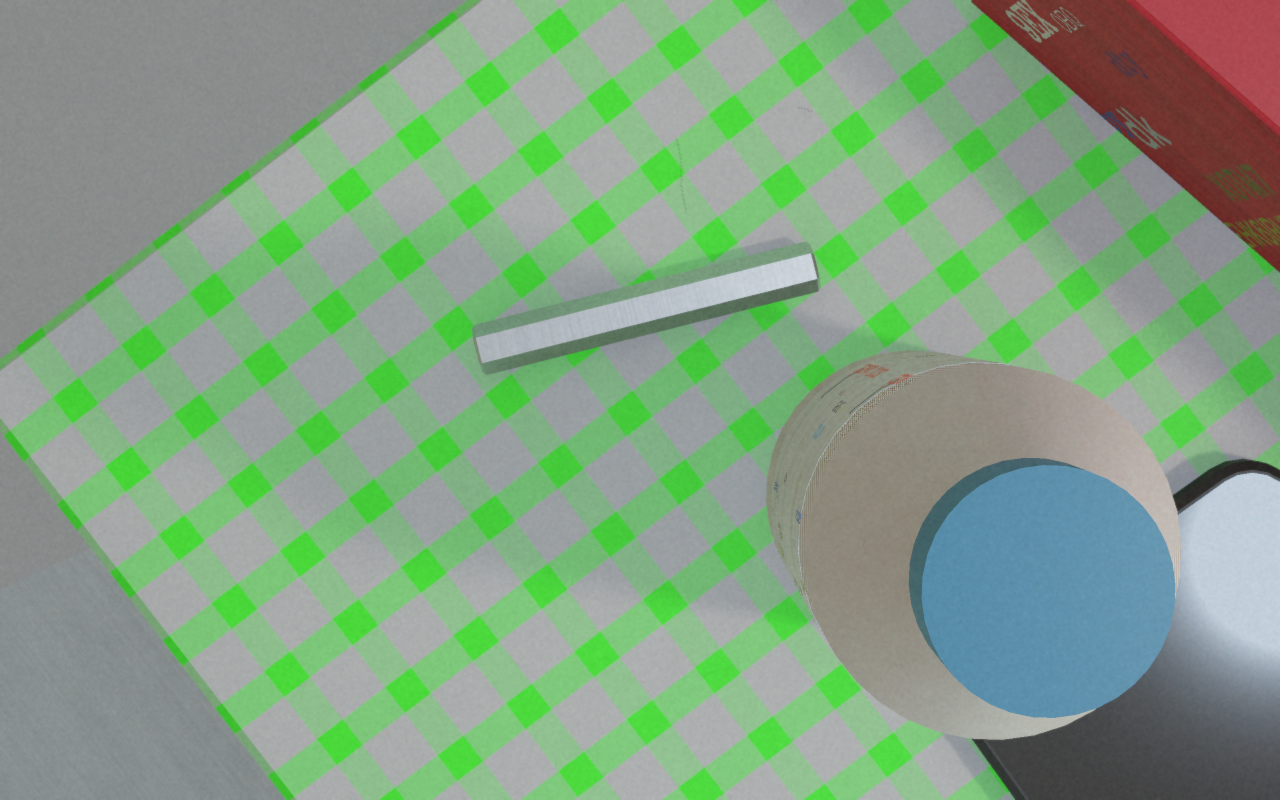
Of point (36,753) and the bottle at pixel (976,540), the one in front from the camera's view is the bottle at pixel (976,540).
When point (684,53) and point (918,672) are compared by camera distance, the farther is point (684,53).
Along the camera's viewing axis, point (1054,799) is 40.7cm out.
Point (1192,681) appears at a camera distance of 40.6cm.
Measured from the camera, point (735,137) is 41.0cm away.
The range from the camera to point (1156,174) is 41.0cm.
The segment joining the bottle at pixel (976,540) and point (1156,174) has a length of 15.6cm.
